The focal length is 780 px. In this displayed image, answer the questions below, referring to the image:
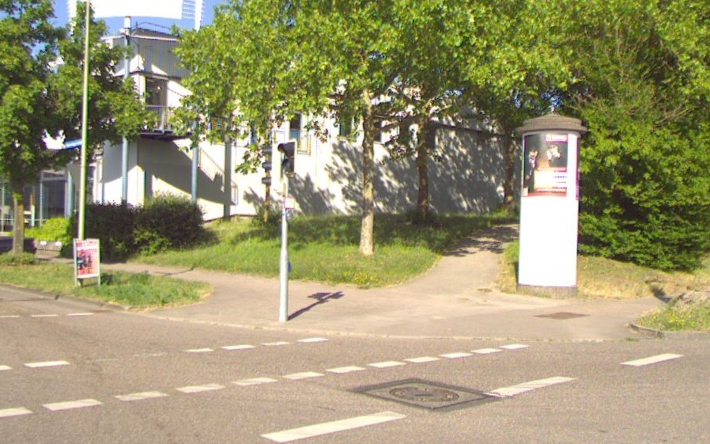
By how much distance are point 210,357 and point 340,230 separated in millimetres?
19778

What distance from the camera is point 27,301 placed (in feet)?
53.4

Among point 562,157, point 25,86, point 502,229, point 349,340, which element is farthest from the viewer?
point 502,229

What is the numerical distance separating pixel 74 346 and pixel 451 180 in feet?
155

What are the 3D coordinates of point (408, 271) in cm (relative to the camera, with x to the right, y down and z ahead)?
(146, 134, 2236)

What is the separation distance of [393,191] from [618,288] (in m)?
32.0

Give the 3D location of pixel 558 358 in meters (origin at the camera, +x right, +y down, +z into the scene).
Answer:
(2.63, 1.71, 10.51)

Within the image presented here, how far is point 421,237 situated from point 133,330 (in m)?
19.6

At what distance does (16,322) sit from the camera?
12.4 metres

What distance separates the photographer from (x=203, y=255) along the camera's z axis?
27.7 metres

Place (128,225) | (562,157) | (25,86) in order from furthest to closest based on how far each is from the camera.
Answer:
1. (128,225)
2. (25,86)
3. (562,157)

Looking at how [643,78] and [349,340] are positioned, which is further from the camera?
[643,78]

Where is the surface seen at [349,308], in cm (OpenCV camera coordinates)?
(-13, 165, 1557)

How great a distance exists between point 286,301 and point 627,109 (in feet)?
44.6

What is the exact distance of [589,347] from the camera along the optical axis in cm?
1157

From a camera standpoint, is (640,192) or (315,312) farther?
(640,192)

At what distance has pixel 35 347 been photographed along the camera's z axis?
984 centimetres

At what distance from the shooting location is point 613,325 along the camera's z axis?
46.3 ft

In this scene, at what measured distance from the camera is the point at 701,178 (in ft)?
78.6

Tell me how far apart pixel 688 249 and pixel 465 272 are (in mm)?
6687

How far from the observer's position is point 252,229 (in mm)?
32593

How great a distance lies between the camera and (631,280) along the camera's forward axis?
2100 cm

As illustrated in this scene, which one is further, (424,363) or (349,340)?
(349,340)
